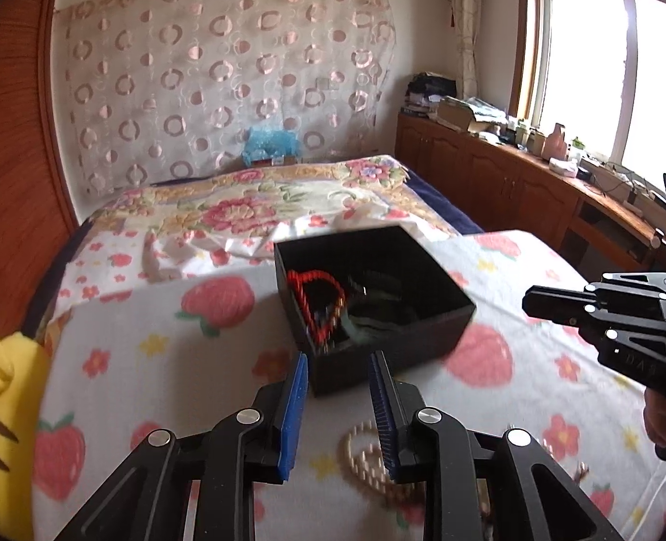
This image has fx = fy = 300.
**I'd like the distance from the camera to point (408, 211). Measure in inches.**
Approximately 42.8in

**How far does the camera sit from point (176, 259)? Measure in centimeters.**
Approximately 73.4cm

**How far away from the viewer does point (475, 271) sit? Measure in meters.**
Approximately 0.334m

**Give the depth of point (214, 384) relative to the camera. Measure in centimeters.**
Approximately 20.5cm

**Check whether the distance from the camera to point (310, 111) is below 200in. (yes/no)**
Yes

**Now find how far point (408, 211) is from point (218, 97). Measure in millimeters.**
Approximately 1443mm

